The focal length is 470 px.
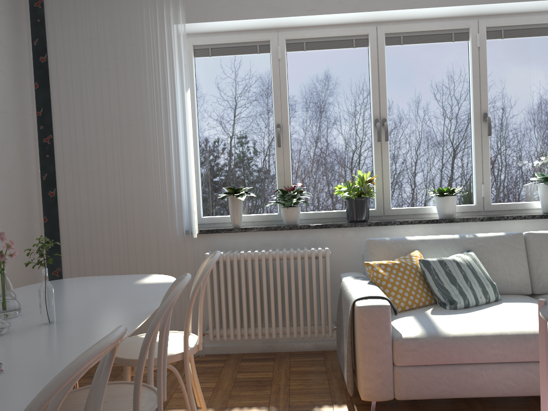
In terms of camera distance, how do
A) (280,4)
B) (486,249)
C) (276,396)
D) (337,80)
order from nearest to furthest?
1. (276,396)
2. (486,249)
3. (280,4)
4. (337,80)

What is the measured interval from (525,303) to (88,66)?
3296 mm

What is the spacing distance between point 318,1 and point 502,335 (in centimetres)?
252

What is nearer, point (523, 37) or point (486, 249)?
point (486, 249)

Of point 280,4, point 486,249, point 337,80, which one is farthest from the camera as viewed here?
point 337,80

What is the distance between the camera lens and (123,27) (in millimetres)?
3396

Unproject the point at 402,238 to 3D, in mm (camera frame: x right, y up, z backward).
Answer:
(854, -164, -3162)

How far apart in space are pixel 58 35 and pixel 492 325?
3403 mm

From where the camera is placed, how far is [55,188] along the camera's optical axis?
11.7ft

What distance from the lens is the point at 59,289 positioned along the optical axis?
2220 millimetres

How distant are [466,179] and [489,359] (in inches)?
67.6

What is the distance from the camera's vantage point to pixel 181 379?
78.7 inches

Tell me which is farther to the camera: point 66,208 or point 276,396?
point 66,208

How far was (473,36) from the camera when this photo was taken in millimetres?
3594

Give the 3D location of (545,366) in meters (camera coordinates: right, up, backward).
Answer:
(1.10, -0.62, -1.93)

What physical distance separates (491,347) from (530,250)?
107 cm

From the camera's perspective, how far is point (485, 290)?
2793mm

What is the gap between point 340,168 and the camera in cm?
372

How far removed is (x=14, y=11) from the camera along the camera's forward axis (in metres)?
3.37

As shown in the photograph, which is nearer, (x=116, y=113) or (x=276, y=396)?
(x=276, y=396)

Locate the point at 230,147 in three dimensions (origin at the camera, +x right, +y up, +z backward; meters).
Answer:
(-0.34, 0.52, -3.75)

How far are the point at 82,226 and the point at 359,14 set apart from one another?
2.55m

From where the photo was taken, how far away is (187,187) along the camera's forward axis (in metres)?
3.45
